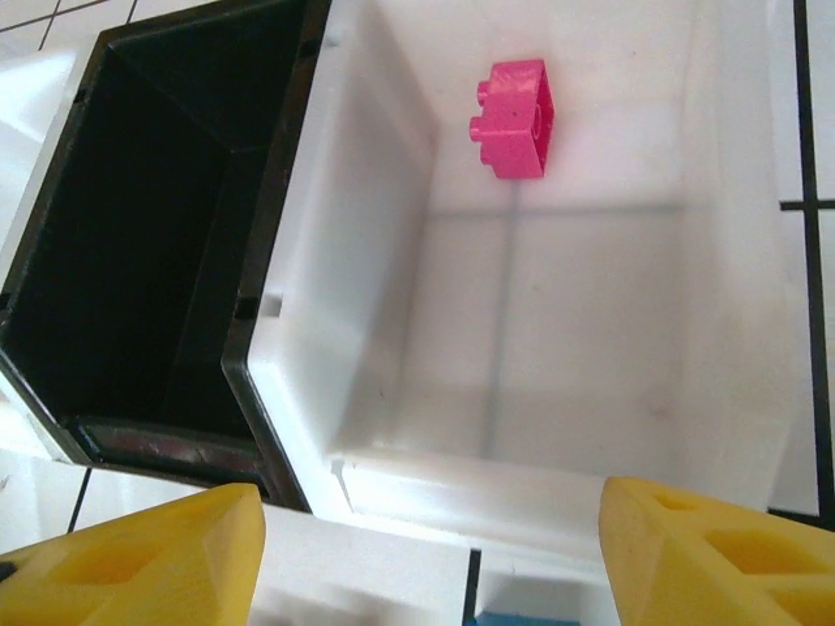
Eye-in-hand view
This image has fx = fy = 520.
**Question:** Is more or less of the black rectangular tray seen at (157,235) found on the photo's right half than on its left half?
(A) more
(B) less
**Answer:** (B) less

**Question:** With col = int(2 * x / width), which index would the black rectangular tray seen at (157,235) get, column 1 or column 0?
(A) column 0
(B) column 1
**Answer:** (A) column 0

